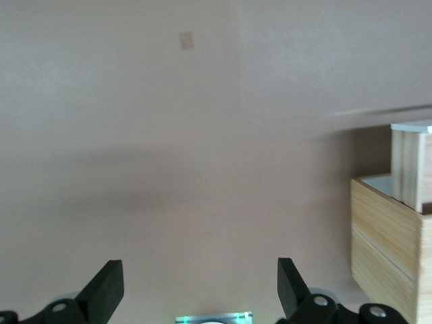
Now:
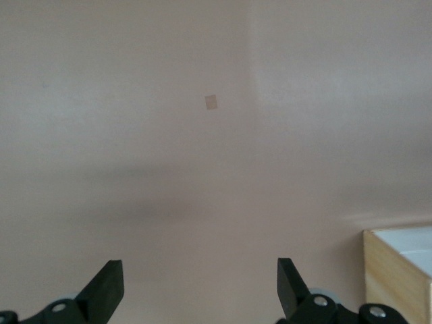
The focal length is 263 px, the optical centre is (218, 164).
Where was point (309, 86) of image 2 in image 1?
[296, 19]
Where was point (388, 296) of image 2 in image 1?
[376, 241]
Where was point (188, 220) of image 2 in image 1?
[166, 176]
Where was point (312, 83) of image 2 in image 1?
[299, 16]
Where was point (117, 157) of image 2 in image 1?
[80, 108]
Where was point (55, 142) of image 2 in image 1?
[2, 91]
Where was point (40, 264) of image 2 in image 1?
[3, 233]
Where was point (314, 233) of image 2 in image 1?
[301, 185]
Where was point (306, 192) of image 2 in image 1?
[292, 141]
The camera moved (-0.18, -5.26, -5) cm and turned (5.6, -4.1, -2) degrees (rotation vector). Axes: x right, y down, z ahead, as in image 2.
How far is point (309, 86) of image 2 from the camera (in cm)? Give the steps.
In image 1: (296, 19)
Lens distortion: small
Corrected for the turn = (296, 19) rotated by (-5.6, 4.1, 2) degrees = (317, 51)
Parallax in y = 51 − 86 = -35 px
Pixels from centre = 51 − 164 = -113 px
Depth = (focal length × move down − pixels from centre × move ahead) ÷ parallax = (263 × (-5.26) − (-113) × (-5)) ÷ (-35) = (-1383.38 − 565) ÷ (-35) = -1948.38 ÷ (-35) = 55.7 cm
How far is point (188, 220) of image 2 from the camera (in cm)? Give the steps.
In image 1: (166, 176)
Lens distortion: small
Corrected for the turn = (166, 176) rotated by (-5.6, 4.1, 2) degrees = (184, 200)
Parallax in y = 200 − 220 = -20 px
Pixels from centre = 200 − 164 = 36 px
Depth = (focal length × move down − pixels from centre × move ahead) ÷ parallax = (263 × (-5.26) − 36 × (-5)) ÷ (-20) = (-1383.38 − (-180)) ÷ (-20) = -1203.38 ÷ (-20) = 60.2 cm
